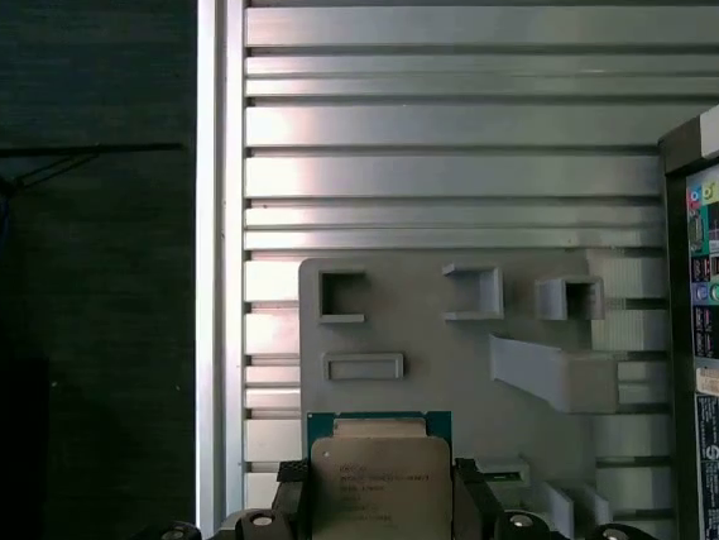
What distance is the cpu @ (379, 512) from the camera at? 14.9 centimeters.
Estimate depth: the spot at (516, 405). 37.1 centimeters.
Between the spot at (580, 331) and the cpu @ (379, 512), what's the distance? 28.0 centimeters.
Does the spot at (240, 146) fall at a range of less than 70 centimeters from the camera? Yes.
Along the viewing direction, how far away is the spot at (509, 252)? 38.5 centimeters.
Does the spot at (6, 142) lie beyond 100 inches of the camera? No.
